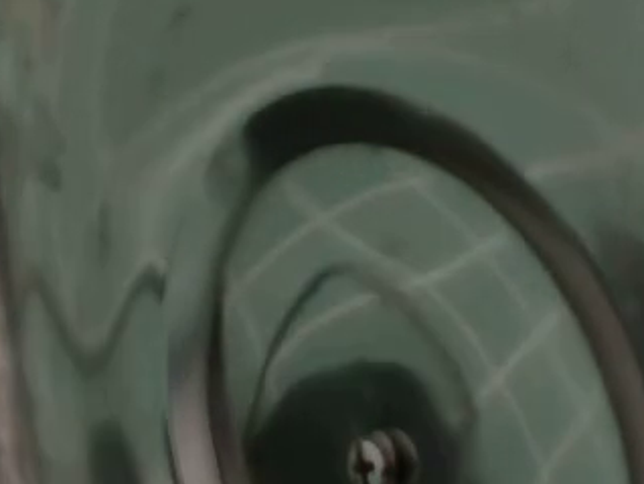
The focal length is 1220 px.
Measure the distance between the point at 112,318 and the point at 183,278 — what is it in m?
0.014

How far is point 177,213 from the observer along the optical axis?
187mm

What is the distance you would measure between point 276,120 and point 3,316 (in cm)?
5.6

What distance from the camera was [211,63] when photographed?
0.177 metres

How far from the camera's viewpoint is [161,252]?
0.188 m

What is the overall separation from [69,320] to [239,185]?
0.119 ft

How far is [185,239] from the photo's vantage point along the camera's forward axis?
0.188 metres

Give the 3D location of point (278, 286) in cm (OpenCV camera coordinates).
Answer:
(-0.7, 0.7, 18.5)

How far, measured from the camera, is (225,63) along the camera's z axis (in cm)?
17.7

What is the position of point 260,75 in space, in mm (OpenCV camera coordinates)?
(-9, -24, 177)

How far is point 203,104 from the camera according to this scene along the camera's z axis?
0.593 ft

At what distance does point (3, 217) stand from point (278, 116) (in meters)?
0.048

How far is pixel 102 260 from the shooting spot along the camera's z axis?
19.1cm

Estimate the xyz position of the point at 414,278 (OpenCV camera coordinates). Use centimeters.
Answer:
(1.3, 0.5, 17.5)

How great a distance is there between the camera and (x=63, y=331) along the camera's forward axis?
0.195 m

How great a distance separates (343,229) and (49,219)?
47mm

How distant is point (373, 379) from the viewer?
18.0 centimetres

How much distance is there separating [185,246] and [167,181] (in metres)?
0.010
